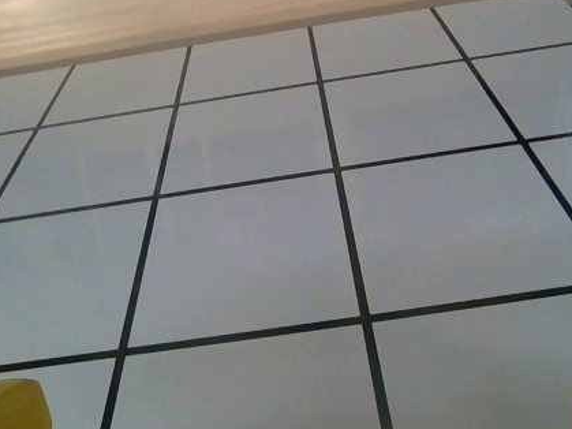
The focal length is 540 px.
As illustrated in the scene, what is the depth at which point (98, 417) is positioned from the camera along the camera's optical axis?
7.90 inches

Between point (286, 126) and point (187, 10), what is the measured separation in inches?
7.41

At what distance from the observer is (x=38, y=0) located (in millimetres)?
442

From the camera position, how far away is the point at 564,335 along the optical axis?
7.65 inches

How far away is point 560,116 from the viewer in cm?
29.4

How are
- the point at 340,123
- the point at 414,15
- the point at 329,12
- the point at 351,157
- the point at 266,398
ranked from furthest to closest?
the point at 329,12 → the point at 414,15 → the point at 340,123 → the point at 351,157 → the point at 266,398

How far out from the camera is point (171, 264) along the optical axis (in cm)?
25.6

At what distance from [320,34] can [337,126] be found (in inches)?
5.31

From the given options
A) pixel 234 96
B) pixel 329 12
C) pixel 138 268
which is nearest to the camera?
pixel 138 268

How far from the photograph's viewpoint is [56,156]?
34.6cm

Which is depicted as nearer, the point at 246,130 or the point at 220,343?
the point at 220,343

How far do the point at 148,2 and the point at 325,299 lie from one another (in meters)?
0.333

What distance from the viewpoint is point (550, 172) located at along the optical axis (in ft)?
0.857

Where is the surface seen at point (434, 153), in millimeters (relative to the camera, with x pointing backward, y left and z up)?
(-287, -80, 33)

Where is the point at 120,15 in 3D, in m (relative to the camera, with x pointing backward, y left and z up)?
(-0.452, 0.138, 0.167)

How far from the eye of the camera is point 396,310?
0.215m

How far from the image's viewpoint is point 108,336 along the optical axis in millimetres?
229

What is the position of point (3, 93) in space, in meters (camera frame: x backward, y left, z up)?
(-0.433, 0.226, 0.097)

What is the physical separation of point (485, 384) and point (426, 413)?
0.023 m

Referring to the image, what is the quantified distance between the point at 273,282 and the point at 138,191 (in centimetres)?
11.0

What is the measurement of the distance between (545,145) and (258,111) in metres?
0.172

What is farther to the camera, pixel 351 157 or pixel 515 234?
pixel 351 157

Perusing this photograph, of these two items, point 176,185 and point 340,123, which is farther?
point 340,123
